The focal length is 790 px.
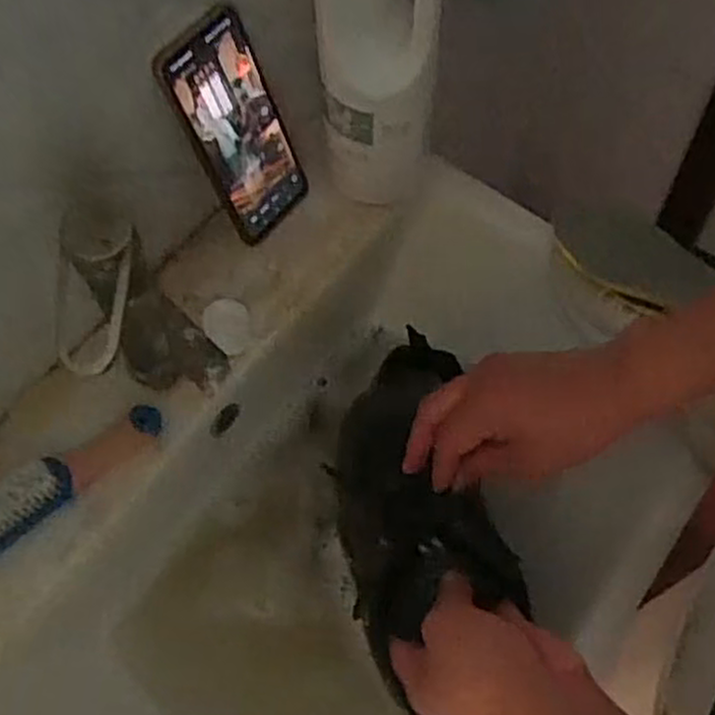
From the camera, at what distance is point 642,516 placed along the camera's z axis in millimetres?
599

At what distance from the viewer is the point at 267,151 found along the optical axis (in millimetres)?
665

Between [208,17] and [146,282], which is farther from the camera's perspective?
[208,17]

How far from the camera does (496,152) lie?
1.167 metres

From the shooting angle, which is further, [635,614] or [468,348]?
[468,348]

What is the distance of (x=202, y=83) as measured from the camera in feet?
1.947

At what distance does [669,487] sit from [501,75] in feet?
2.110

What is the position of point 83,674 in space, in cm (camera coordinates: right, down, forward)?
(-21.9, 25.4, 62.4)

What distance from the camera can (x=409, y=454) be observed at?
494 mm

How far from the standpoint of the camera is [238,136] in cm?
63.7

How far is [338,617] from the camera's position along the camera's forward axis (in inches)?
25.46

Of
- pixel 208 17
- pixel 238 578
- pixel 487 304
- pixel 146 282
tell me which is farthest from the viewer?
pixel 487 304

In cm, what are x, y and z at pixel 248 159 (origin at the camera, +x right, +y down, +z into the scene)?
(-8.5, -15.6, 65.2)

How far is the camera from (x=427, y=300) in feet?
2.507

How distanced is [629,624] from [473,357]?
0.307 meters

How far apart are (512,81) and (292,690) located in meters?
0.802

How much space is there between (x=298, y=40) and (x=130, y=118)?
0.612 ft

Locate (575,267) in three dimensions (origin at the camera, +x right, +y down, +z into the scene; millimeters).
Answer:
(170, -69, 612)

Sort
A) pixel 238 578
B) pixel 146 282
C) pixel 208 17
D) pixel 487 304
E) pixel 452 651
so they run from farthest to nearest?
1. pixel 487 304
2. pixel 238 578
3. pixel 208 17
4. pixel 146 282
5. pixel 452 651

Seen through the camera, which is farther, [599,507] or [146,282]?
[599,507]

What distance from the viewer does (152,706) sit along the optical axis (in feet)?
2.030

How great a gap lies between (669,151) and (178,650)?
997 mm

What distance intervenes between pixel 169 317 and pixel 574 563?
1.178 ft
